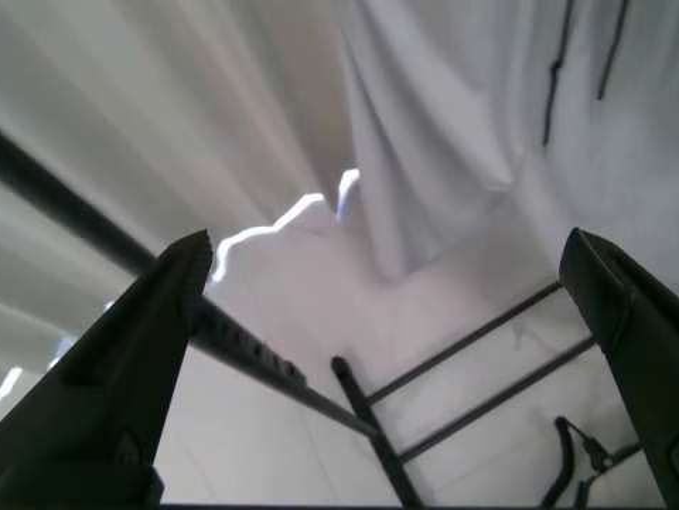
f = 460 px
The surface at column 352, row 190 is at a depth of 1.4 m.
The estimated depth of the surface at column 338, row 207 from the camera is 1.4 m.
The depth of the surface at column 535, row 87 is 0.4 m.
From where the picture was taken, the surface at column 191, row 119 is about 1.0 m away.
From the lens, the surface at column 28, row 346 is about 1.3 m away.
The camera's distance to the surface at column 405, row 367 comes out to 1.1 m.
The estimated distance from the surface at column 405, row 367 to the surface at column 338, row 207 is 0.5 m.
